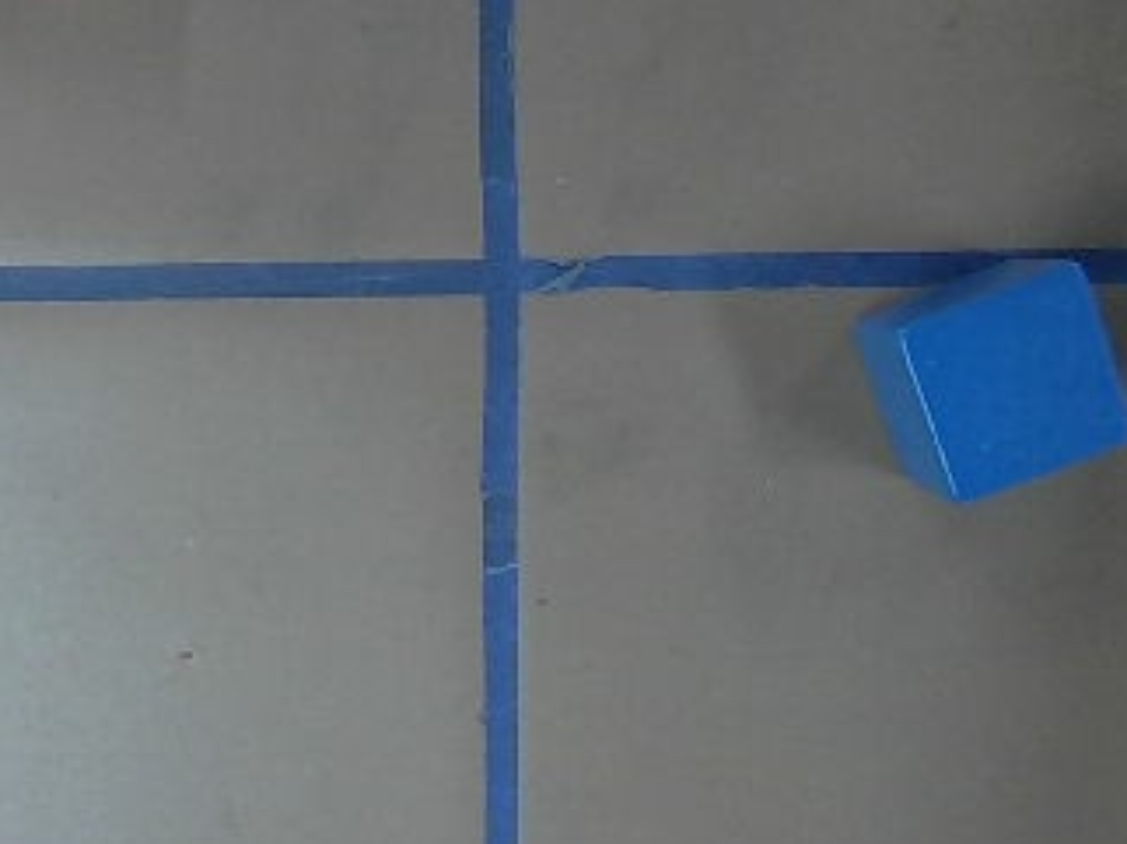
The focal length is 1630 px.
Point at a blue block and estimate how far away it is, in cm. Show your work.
Pixel: (988, 365)
Edges: (888, 419), (1108, 338)
Apparent span = √((1108 - 888)² + (419 - 338)²) = 234 px
Actual span ≈ 5.7 cm
Depth = focal length · actual span / apparent span = 1630 · 5.7 / 234 = 39.7 cm
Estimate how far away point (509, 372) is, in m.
0.460
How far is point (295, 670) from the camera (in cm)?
47.7
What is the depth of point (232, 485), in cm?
46.8
